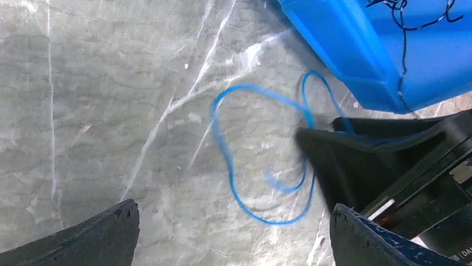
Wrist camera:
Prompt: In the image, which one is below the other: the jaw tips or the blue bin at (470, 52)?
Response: The jaw tips

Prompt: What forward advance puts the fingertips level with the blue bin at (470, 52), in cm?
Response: Around 10.4 cm

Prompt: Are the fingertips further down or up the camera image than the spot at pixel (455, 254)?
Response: Up

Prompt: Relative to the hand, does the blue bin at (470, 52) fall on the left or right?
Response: Right

